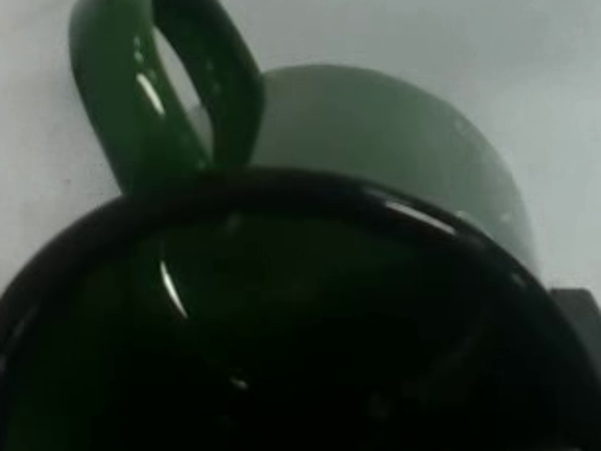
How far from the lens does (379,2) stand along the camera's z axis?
271 mm

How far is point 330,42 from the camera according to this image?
0.274 m

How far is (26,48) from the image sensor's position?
0.280 meters

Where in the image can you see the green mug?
(375,154)

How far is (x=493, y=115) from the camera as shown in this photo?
0.898ft

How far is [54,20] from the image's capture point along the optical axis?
278mm
